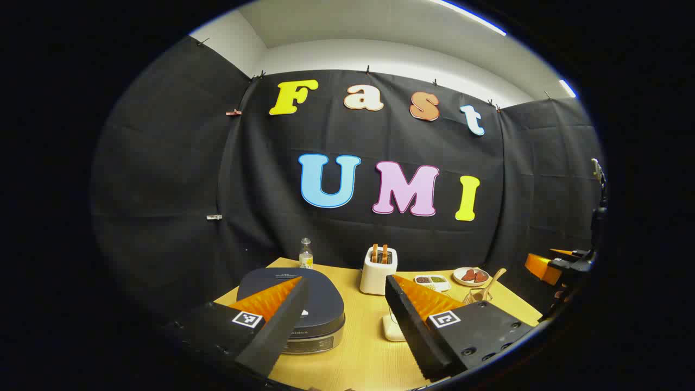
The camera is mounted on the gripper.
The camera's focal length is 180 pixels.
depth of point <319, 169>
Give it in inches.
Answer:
35.5 in
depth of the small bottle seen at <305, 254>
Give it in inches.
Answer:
28.2 in
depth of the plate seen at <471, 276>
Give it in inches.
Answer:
23.8 in
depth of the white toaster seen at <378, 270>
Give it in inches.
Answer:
21.8 in
